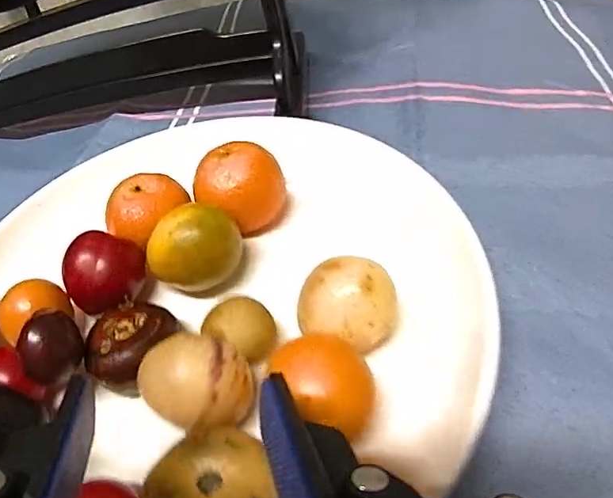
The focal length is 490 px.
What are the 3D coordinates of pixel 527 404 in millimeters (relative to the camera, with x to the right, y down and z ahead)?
(87, 56, 165)

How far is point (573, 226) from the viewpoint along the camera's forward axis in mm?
212

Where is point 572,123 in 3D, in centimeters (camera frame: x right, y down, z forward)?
(16.4, -7.3, 25.5)

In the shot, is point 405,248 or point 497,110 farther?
point 497,110

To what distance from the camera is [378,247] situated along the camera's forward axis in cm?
21.5

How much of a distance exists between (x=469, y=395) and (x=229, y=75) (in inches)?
10.36

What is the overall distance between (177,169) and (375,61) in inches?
6.74

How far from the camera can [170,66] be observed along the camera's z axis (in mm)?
319

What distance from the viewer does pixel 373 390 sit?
150mm

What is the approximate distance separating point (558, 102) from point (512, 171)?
0.254ft

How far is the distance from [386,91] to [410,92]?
0.016m

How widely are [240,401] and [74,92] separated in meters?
0.296

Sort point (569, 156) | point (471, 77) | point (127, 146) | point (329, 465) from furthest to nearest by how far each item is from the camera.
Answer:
point (471, 77), point (127, 146), point (569, 156), point (329, 465)

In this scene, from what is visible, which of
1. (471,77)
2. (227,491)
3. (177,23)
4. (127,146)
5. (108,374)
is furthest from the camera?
(177,23)

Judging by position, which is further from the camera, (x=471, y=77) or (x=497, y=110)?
(x=471, y=77)

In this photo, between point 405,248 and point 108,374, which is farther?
point 405,248

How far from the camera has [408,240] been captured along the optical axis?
8.14 inches

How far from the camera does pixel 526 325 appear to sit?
187 millimetres

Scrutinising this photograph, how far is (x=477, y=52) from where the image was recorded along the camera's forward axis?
32.2 cm

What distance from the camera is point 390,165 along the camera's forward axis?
222 mm

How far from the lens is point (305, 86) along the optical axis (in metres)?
0.331

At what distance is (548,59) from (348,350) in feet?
0.915

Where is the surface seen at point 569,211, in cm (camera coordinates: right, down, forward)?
(13.3, -1.9, 21.8)
